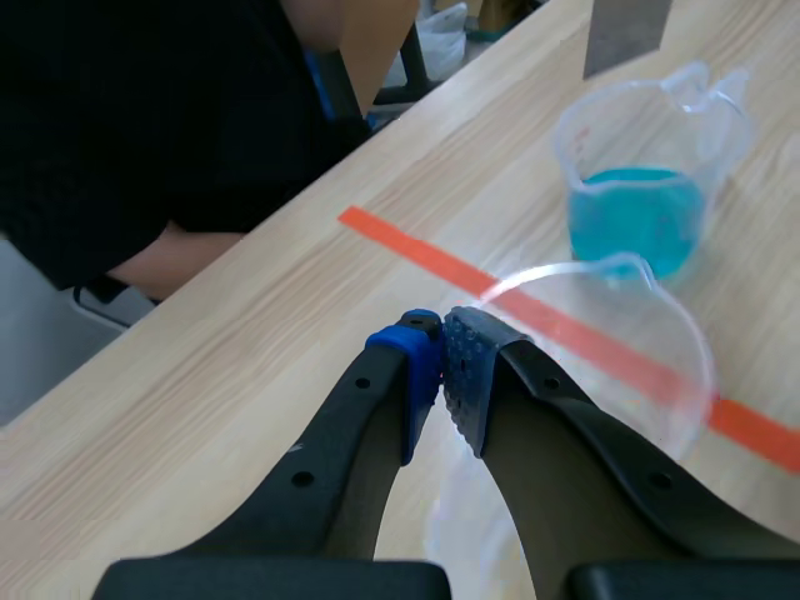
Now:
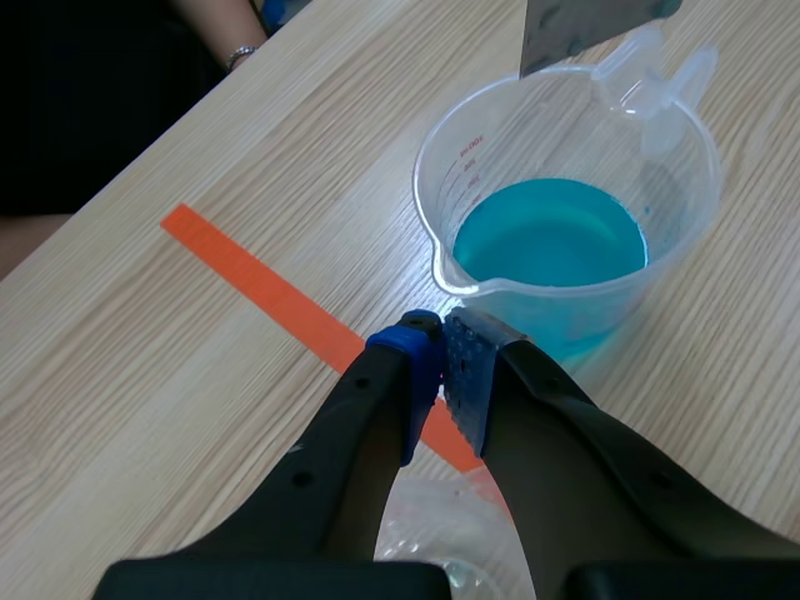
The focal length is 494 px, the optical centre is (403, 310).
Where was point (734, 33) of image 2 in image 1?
[765, 87]
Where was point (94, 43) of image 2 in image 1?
[278, 116]
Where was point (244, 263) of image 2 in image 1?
[403, 238]
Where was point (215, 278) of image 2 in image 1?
[382, 248]
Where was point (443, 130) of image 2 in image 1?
[566, 121]
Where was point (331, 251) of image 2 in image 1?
[469, 229]
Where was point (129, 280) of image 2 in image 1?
[316, 252]
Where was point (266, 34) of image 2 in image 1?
[388, 119]
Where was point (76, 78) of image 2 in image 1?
[265, 138]
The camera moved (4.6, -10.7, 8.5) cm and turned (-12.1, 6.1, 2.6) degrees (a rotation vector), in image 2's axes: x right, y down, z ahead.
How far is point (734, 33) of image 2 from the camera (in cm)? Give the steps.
In image 1: (765, 87)
Lens distortion: small
Corrected for the turn = (765, 87) rotated by (12.1, -6.1, -2.6) degrees = (716, -48)
Disparity in y = -48 - 33 = -81 px
Pixels from centre = -48 - 310 = -358 px
Depth = (focal length · move down - pixels from centre · move ahead) / disparity = (494 · (-10.7) - (-358) · 8.5) / (-81) = (-5285.8 - (-3043)) / (-81) = -2242.8 / (-81) = 27.7 cm
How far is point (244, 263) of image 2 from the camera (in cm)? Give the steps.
In image 1: (403, 238)
Lens distortion: small
Corrected for the turn = (403, 238) rotated by (12.1, -6.1, -2.6) degrees = (343, 127)
Disparity in y = 127 - 263 = -136 px
Pixels from centre = 127 - 310 = -183 px
Depth = (focal length · move down - pixels from centre · move ahead) / disparity = (494 · (-10.7) - (-183) · 8.5) / (-136) = (-5285.8 - (-1555.5)) / (-136) = -3730.3 / (-136) = 27.4 cm
